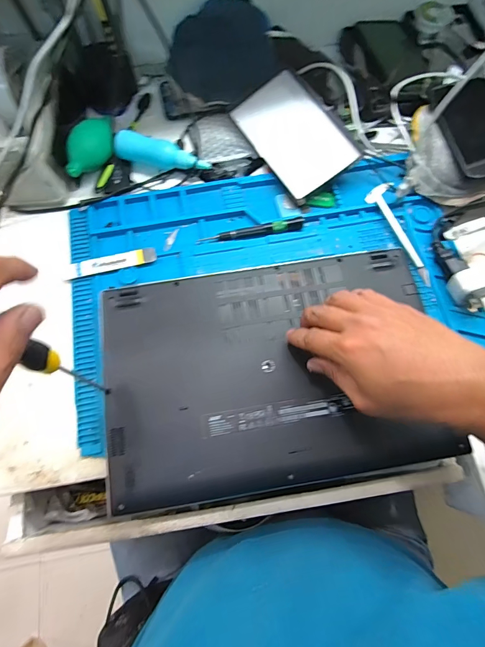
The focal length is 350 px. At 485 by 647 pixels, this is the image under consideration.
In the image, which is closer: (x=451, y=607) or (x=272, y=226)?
(x=451, y=607)

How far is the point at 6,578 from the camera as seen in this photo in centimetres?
100.8

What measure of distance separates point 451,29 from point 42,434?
0.830 m

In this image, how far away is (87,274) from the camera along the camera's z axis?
1.381ft

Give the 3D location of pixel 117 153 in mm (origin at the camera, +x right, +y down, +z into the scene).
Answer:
(-166, -225, 460)

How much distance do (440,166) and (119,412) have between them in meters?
0.479

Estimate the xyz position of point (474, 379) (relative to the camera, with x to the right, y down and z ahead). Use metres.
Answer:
(0.157, 0.038, 0.238)

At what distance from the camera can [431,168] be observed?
447 millimetres

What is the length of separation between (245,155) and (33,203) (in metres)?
0.281

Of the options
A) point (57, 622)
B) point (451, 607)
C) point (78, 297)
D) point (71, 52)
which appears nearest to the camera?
point (451, 607)

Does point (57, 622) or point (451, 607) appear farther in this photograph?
point (57, 622)

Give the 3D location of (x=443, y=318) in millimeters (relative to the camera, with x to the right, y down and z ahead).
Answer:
(235, -6, 411)

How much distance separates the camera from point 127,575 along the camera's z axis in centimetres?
48.4

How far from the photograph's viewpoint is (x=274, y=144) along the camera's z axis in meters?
0.462

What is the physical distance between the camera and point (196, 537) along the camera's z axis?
494mm

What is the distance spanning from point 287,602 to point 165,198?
17.43 inches

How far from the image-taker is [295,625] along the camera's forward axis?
0.246 m

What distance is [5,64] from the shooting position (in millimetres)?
382

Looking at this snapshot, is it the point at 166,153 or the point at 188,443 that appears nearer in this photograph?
the point at 188,443

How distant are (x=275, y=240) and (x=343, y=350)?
0.207 meters

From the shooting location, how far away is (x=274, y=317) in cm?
38.8

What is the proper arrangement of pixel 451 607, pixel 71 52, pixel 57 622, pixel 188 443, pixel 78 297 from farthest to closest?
pixel 57 622
pixel 71 52
pixel 78 297
pixel 188 443
pixel 451 607

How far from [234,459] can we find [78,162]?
405 millimetres
